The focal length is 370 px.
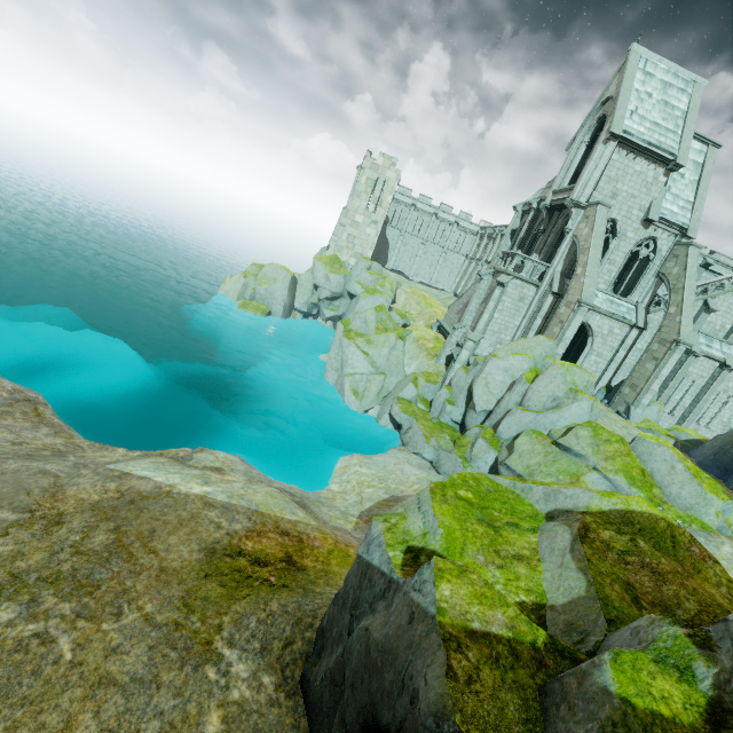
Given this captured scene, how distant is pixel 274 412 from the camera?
27.9 meters

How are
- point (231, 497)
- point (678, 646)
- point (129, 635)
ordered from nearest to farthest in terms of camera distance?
point (678, 646) < point (129, 635) < point (231, 497)

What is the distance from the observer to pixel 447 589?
364 centimetres

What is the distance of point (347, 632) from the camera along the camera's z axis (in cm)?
561

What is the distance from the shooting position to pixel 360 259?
45.4 meters

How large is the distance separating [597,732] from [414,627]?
1.54 meters

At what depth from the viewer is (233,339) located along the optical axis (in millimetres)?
38719

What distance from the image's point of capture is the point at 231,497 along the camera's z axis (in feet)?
34.7

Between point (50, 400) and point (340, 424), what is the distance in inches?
664

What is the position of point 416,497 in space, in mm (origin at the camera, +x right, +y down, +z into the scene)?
(878, 2310, 6457)

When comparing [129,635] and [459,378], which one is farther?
[459,378]

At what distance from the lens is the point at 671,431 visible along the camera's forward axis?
2458 cm

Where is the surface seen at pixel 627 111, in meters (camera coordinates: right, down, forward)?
(16.10, -15.74, 22.64)

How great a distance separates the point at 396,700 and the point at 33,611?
7.01 m

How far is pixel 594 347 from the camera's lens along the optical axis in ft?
87.6

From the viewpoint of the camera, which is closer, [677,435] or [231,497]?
[231,497]

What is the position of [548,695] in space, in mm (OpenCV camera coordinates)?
(1489, 2701, 3006)

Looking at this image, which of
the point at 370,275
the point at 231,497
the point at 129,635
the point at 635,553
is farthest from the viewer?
the point at 370,275

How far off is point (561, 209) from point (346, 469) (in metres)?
24.5

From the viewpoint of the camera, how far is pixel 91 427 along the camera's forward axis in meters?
18.8

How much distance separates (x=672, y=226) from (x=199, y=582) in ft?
106

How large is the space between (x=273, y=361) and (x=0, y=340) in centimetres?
1783

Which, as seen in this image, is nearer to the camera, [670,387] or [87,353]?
[87,353]
